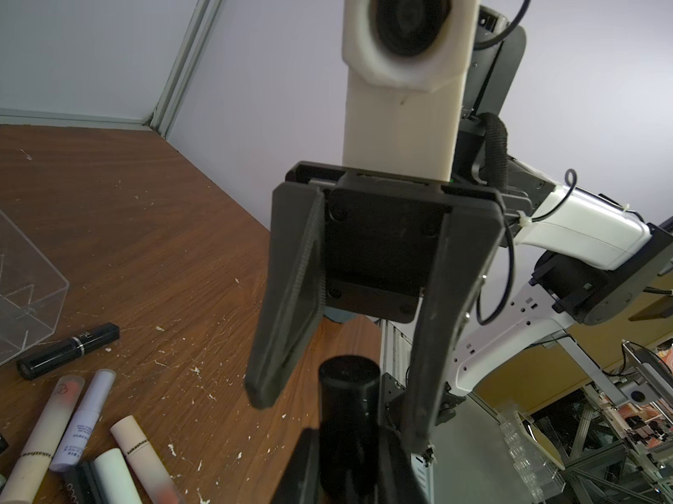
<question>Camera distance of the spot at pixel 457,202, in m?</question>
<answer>0.111 m</answer>
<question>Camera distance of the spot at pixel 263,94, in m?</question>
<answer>0.650 m</answer>
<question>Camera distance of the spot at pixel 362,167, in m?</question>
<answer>0.130 m</answer>
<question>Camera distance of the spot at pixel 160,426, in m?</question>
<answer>0.283 m</answer>
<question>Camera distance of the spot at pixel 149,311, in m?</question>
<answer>0.363 m</answer>
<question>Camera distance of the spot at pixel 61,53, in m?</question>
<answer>0.470 m</answer>
